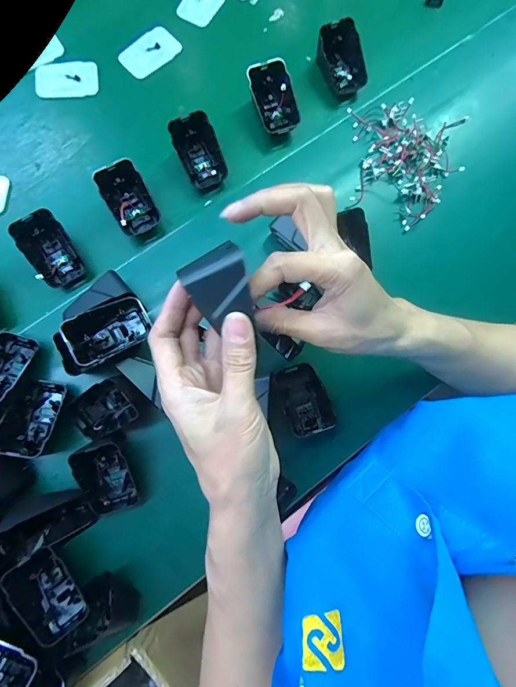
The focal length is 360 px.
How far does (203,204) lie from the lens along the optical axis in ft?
1.29

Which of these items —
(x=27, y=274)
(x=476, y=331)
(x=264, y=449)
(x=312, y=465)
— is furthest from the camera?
(x=27, y=274)

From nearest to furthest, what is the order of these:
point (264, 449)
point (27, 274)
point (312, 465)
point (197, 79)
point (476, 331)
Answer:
1. point (264, 449)
2. point (476, 331)
3. point (312, 465)
4. point (27, 274)
5. point (197, 79)

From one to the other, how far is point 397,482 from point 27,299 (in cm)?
39.1

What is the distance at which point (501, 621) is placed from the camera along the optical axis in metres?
0.14

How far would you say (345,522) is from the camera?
214 mm

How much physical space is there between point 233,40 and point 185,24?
61mm

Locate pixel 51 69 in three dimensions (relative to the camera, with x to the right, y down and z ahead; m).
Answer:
(-0.244, -0.325, 0.422)

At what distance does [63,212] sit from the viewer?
1.297 ft

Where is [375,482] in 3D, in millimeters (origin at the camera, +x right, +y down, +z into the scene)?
(73, 86, 221)

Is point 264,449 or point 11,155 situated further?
point 11,155

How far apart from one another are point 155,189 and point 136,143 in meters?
0.06

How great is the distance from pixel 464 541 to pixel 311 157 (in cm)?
39.3

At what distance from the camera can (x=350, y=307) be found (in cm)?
22.5

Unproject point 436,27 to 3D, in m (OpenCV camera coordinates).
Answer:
(0.304, -0.540, 0.607)

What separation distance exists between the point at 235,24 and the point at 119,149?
22.5 centimetres

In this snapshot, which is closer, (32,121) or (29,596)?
(29,596)

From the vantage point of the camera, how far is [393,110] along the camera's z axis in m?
0.41

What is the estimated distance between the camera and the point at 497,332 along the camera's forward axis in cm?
29.4

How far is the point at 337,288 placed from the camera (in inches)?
8.65

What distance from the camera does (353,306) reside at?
0.737ft

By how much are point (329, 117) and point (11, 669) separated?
2.053 feet

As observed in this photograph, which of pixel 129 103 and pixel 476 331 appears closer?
pixel 476 331
